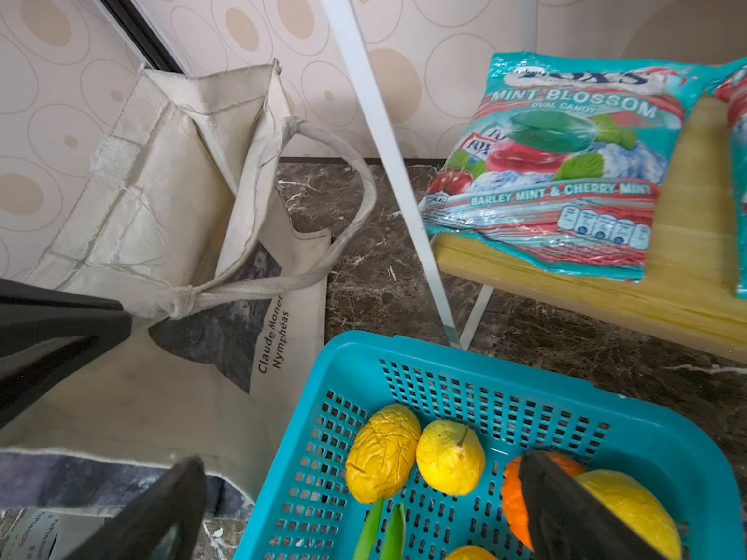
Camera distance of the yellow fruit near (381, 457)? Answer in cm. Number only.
27.6
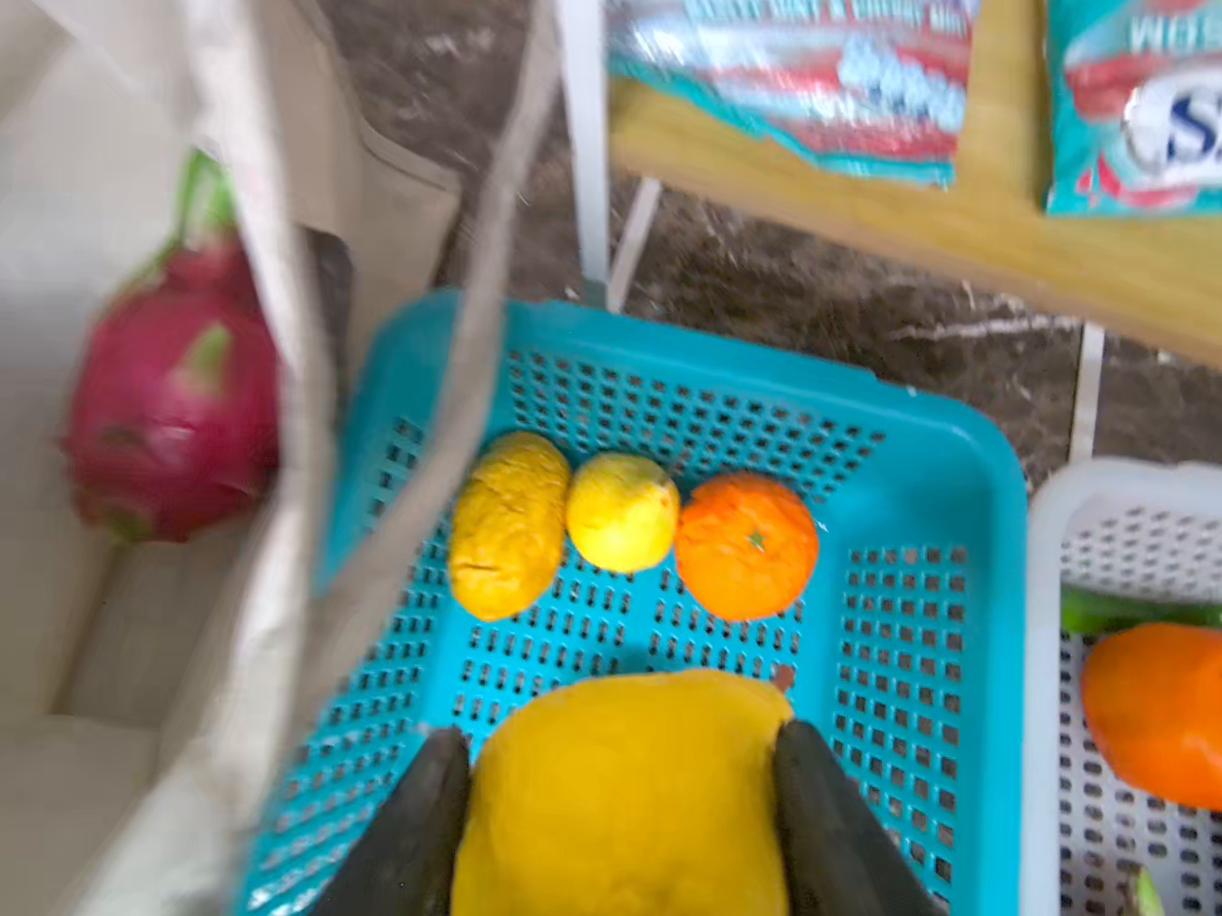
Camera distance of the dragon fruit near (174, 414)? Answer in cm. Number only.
25.4
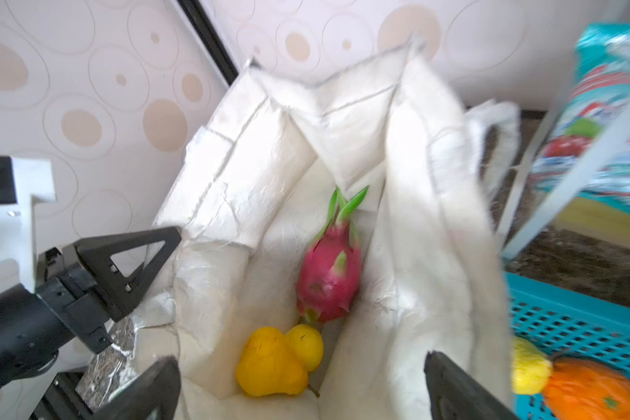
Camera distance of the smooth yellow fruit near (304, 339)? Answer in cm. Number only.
32.7
